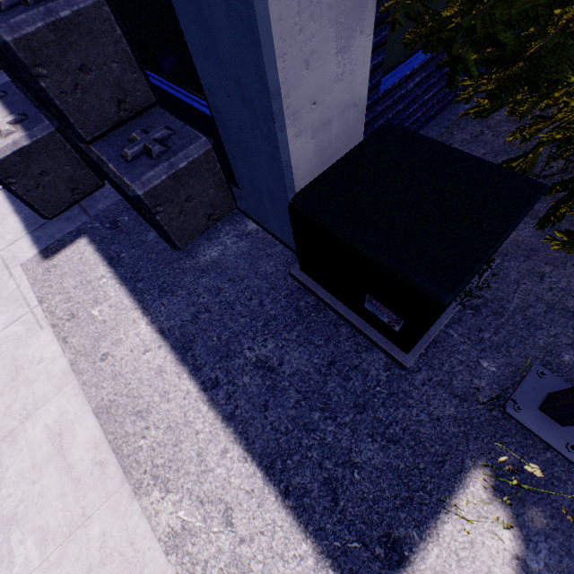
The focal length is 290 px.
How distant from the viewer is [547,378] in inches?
93.4

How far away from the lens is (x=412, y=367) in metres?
2.59

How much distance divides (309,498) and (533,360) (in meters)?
2.21

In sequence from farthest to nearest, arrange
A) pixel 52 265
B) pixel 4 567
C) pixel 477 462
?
pixel 52 265 > pixel 4 567 > pixel 477 462

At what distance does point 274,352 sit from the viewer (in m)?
2.84

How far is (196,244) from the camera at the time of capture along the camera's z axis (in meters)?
3.67

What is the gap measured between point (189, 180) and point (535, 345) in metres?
3.60

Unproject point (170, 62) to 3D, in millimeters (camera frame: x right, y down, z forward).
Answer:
(-1299, -2514, 3211)

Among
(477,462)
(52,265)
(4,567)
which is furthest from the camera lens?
(52,265)

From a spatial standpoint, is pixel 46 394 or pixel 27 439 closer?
pixel 27 439

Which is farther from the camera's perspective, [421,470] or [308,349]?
[308,349]

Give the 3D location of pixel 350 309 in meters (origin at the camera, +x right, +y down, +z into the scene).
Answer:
(0.62, 0.22, 2.81)

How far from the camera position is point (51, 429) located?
113 inches

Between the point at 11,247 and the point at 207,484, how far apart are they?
14.1 ft

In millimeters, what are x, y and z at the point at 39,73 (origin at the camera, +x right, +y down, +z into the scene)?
(-2127, -1841, 2471)

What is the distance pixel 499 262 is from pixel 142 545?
415 cm

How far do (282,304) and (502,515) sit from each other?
237 centimetres

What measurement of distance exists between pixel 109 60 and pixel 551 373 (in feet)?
15.9

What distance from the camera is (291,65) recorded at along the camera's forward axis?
1.74 meters

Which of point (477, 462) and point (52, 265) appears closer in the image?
point (477, 462)

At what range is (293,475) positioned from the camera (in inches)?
91.2

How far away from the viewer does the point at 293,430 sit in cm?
247

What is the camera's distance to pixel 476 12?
5.66ft
